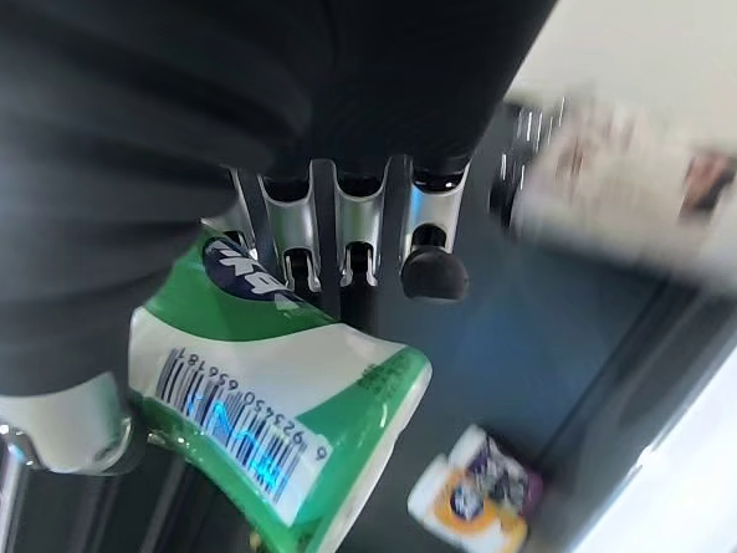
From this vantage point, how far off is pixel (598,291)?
Roughly 41.2 centimetres.

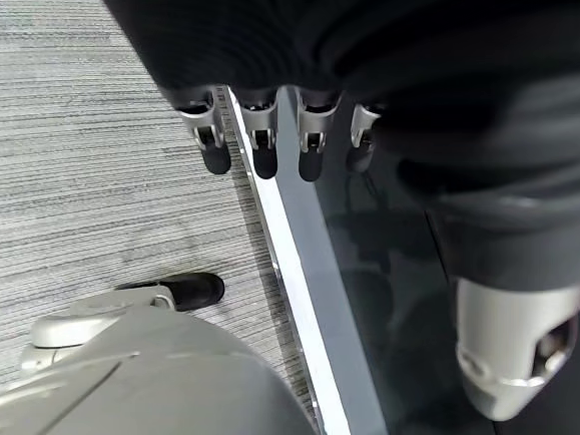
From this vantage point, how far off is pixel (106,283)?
Roughly 55.3 centimetres.

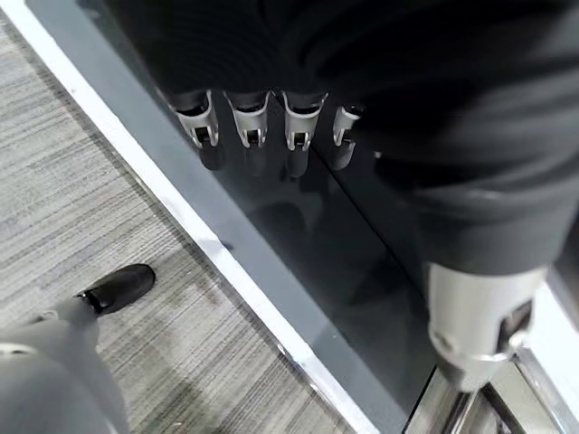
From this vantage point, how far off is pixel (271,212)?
Roughly 53.1 centimetres.

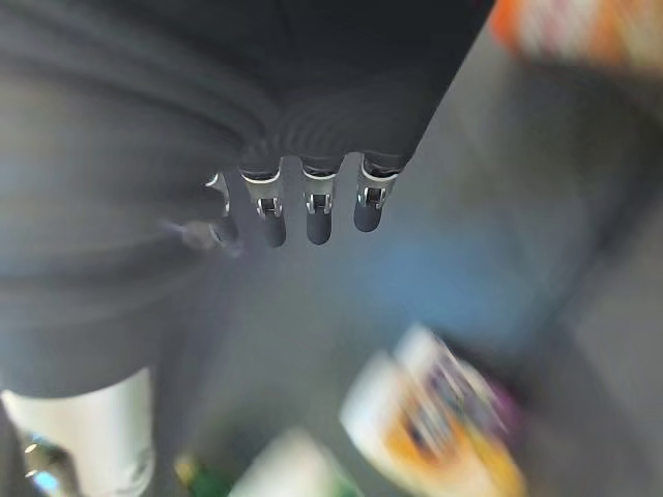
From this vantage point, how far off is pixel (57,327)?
Roughly 8.4 centimetres.

